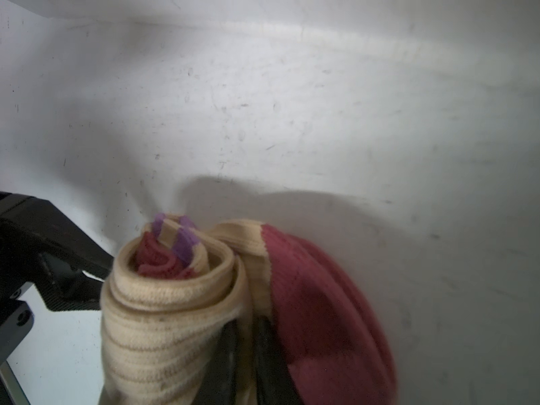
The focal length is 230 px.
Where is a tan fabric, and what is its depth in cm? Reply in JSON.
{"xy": [163, 318], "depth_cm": 7.5}
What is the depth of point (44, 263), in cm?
11.8
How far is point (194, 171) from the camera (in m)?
0.113
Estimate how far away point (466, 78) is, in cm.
6.1
